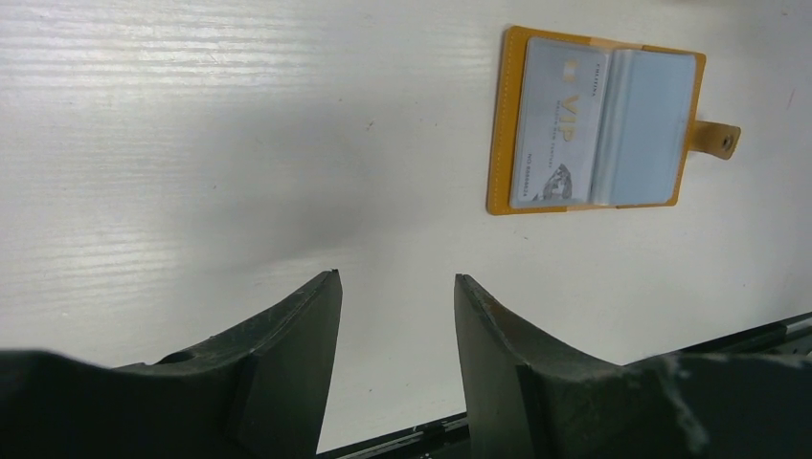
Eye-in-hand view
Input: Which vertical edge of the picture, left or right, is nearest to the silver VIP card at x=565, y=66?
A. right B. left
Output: A.
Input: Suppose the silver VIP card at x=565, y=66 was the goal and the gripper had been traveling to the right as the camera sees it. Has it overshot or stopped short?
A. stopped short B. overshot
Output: A.
